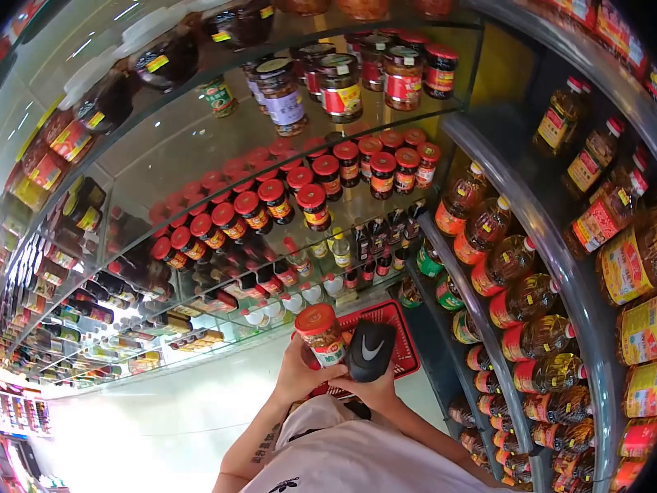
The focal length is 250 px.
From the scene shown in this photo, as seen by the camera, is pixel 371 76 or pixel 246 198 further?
pixel 246 198

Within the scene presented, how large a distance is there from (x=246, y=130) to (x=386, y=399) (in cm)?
81.2

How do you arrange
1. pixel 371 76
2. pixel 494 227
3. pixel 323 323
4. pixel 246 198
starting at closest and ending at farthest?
pixel 323 323 < pixel 371 76 < pixel 494 227 < pixel 246 198

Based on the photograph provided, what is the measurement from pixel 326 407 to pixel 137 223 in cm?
73.2

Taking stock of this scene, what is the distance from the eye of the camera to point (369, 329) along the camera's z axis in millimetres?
383

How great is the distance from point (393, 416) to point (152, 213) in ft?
2.712

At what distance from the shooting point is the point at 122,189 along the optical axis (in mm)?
639

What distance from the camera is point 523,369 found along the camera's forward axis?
0.480 meters

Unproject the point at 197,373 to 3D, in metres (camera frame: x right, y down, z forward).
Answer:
(-1.035, 1.006, 1.619)

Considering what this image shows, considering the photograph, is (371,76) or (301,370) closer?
(301,370)

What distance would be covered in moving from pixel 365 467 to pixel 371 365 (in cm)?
16.2

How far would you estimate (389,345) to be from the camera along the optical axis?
1.201 feet

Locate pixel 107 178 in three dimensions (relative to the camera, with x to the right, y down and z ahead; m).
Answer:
(-0.601, -0.196, 0.473)

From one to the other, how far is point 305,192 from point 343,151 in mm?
164

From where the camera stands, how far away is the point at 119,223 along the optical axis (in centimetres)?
53.4

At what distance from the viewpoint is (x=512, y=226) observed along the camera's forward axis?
0.488 metres

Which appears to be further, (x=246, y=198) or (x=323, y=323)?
(x=246, y=198)

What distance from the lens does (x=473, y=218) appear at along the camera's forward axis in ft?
1.877

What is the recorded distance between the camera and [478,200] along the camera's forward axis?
54.6cm

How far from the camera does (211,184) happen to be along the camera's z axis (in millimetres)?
647

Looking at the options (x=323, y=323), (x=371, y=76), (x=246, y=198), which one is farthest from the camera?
(x=246, y=198)

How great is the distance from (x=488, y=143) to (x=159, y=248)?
80.8cm

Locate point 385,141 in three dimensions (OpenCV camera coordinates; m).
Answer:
(0.155, -0.283, 0.626)
